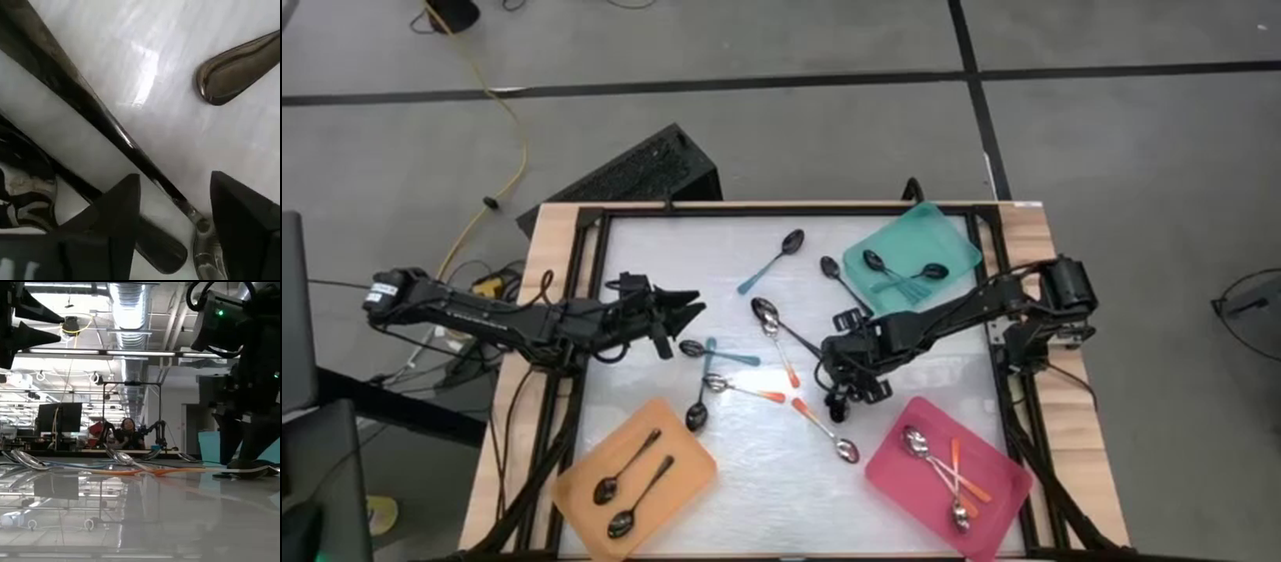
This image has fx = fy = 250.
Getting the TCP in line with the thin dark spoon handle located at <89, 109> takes 29 mm to the left and 37 mm up.
